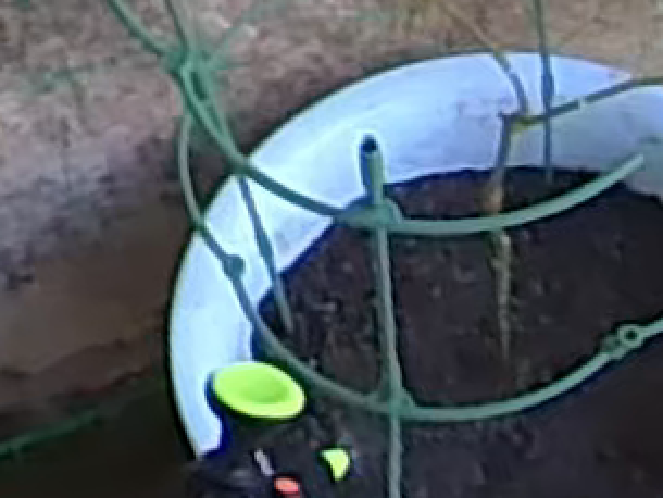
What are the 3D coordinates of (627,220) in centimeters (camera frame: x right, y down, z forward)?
(17.1, -1.6, 95.3)

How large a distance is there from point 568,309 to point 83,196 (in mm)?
301

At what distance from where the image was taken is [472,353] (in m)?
0.93

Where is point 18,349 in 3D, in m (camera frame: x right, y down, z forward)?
(-0.202, 0.065, 1.124)

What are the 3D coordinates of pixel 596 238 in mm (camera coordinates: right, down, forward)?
(153, -6, 954)

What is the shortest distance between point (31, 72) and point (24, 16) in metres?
0.04

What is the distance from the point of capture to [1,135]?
3.169ft

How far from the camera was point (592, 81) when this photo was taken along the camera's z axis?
908 mm

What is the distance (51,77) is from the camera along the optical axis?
3.084ft

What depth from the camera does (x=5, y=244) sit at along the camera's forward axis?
1040 millimetres

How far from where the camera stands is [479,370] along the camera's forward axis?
930 millimetres

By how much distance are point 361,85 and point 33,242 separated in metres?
0.23

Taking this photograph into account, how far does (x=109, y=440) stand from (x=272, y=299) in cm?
30.2

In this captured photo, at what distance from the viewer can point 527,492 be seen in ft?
2.88

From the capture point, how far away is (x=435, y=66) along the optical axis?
3.133 ft

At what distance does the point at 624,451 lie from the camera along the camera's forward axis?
0.88 meters
